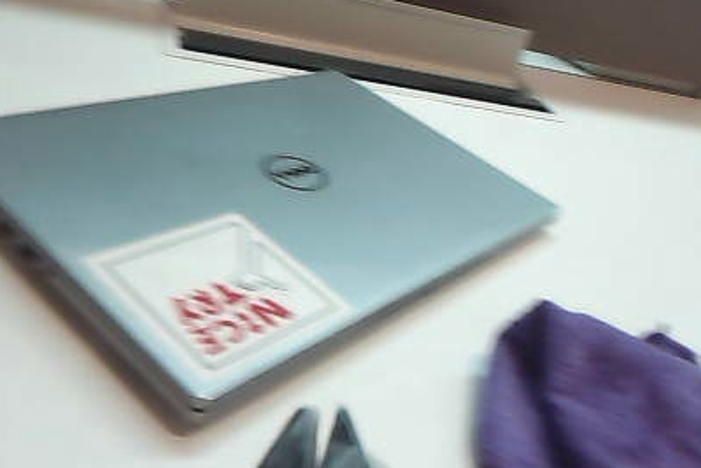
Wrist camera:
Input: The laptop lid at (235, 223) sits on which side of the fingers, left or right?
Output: left
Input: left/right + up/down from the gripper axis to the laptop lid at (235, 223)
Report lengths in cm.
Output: 8.0 cm left, 17.1 cm down
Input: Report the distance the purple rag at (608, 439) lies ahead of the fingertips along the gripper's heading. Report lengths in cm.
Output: 17.6 cm
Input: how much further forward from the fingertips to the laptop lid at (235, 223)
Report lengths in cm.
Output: 27.5 cm
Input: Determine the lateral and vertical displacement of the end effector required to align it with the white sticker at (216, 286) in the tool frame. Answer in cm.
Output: 7.8 cm left, 16.7 cm down
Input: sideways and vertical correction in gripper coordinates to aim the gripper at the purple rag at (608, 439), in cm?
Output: 9.9 cm right, 21.3 cm down
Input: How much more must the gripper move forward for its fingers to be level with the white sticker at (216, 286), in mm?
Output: 220 mm
